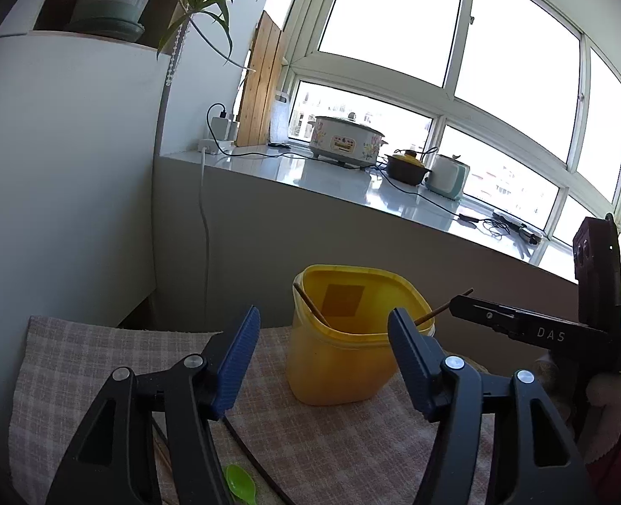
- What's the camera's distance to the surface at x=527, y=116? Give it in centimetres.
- approximately 82.6 centimetres
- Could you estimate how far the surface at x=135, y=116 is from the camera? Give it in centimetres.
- approximately 32.1 centimetres
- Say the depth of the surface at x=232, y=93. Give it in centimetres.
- approximately 58.6 centimetres
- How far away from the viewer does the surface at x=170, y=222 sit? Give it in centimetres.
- approximately 46.6 centimetres
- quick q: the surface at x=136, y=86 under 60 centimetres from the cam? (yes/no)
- yes
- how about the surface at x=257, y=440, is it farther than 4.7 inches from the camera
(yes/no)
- yes
